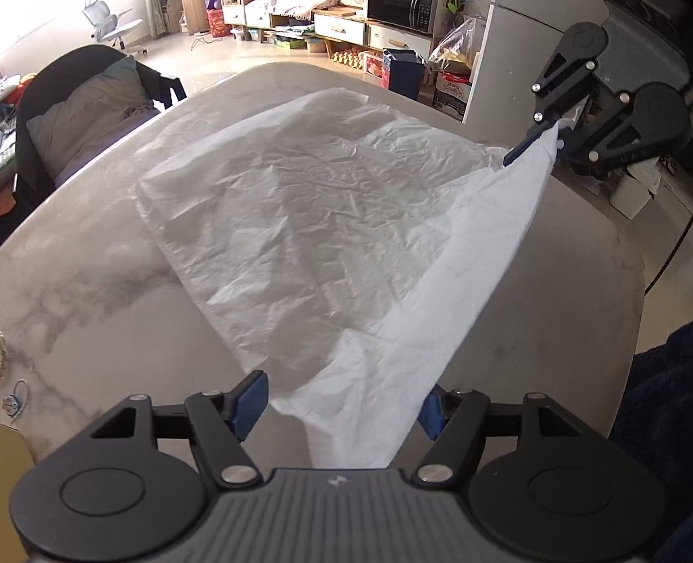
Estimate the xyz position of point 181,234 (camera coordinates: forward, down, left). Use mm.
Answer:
(247, -39, 133)

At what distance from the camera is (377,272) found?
22.3cm

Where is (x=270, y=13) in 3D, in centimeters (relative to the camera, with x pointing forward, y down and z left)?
(231.7, -249.5, 67.2)

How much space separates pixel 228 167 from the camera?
29.2 cm

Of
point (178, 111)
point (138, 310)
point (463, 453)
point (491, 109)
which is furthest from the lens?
point (491, 109)

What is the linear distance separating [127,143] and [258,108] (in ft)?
0.57

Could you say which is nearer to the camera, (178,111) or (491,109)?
(178,111)

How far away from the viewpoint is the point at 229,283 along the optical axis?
221 mm

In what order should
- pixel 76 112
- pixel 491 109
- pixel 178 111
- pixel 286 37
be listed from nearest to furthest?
pixel 178 111 → pixel 76 112 → pixel 491 109 → pixel 286 37

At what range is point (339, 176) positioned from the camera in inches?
10.97

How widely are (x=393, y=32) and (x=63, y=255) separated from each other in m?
2.37

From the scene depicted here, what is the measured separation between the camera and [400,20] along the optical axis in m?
1.70

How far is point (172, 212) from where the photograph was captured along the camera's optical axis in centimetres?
26.2

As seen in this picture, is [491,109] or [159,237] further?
[491,109]

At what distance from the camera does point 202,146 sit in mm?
313

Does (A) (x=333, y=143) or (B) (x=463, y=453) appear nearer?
(B) (x=463, y=453)

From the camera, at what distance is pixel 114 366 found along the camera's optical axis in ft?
0.61

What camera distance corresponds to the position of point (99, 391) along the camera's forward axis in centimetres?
17.7

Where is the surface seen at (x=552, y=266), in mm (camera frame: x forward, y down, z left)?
(243, -14, -172)

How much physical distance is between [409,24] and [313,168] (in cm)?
216.5

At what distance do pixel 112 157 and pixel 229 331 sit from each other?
306 millimetres

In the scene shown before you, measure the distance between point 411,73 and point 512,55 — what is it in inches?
26.20

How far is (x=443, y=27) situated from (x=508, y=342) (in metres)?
2.28
